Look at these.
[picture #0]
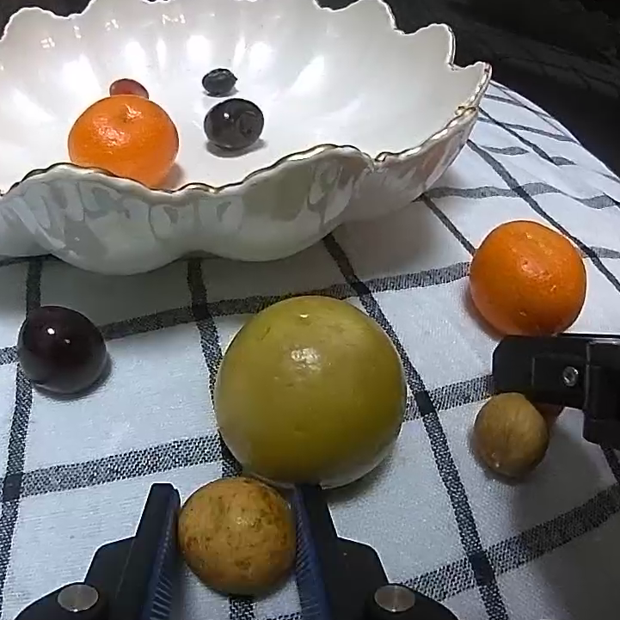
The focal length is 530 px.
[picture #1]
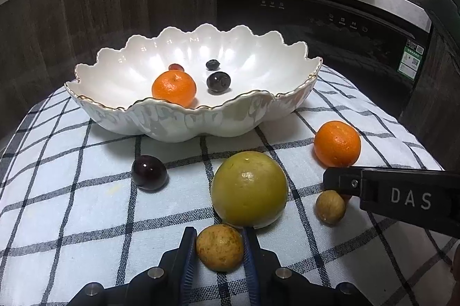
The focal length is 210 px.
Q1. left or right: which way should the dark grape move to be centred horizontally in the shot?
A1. right

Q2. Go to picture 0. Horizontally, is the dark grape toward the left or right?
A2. left

